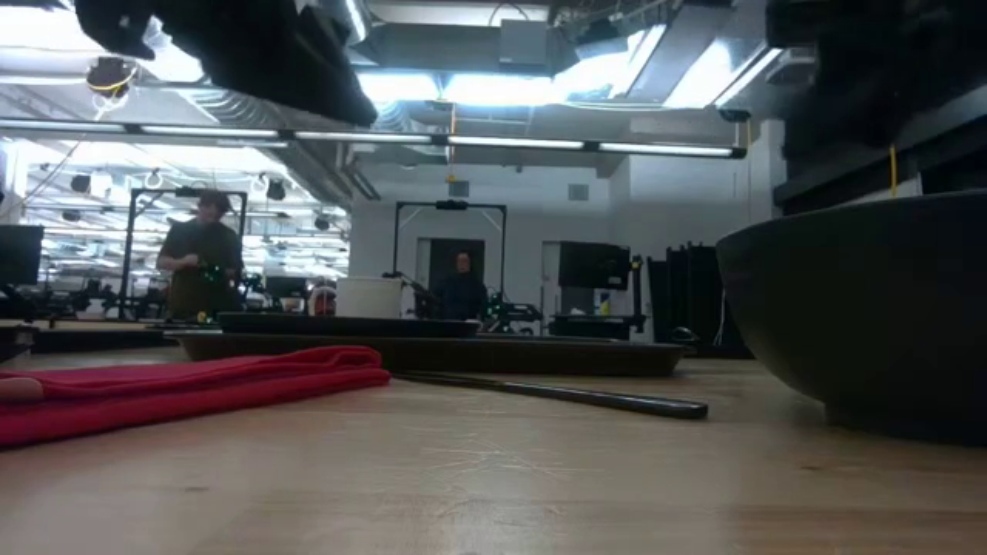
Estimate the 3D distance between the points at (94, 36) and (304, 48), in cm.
9.1
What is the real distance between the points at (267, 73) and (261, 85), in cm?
0.8
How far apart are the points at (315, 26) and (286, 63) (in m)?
0.034
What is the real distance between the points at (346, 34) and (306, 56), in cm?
11.0
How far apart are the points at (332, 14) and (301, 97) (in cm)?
9.3
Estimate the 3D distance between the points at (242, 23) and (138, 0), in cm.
5.4
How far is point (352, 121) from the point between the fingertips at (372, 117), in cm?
1.2
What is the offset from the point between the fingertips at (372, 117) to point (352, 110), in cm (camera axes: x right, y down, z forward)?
-0.9, -0.2, -0.7
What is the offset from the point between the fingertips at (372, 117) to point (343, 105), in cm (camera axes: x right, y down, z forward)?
-1.4, -0.4, -0.8
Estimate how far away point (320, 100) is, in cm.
27.6
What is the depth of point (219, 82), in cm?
25.7
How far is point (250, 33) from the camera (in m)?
0.253
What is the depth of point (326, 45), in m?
0.297
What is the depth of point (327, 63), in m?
0.273
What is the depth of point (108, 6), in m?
0.196
